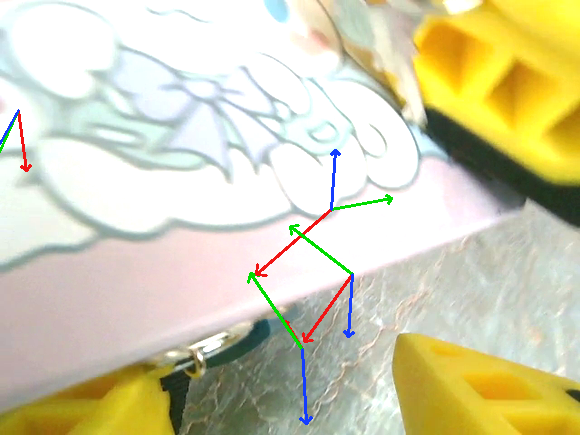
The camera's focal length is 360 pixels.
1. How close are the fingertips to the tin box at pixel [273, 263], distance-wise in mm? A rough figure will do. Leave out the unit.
55
